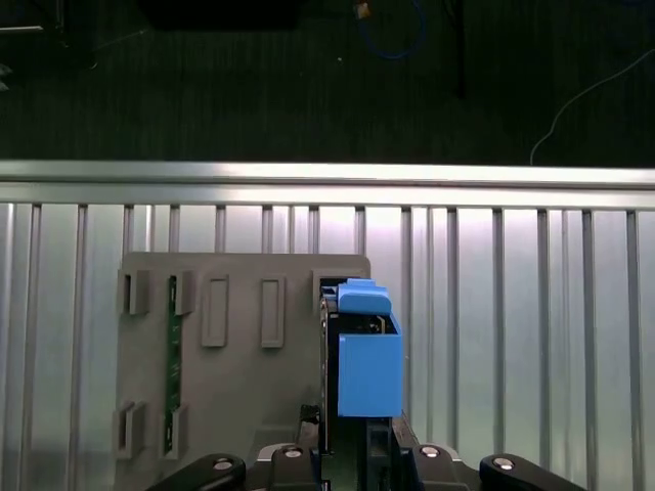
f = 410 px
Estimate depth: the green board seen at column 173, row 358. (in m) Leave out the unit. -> 0.316
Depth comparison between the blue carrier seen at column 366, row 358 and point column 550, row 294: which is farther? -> point column 550, row 294
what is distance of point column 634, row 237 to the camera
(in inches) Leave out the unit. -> 13.9
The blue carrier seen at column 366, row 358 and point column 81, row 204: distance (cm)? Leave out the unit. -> 32.4
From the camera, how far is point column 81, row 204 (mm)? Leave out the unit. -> 345
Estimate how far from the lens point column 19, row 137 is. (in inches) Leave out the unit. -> 45.4
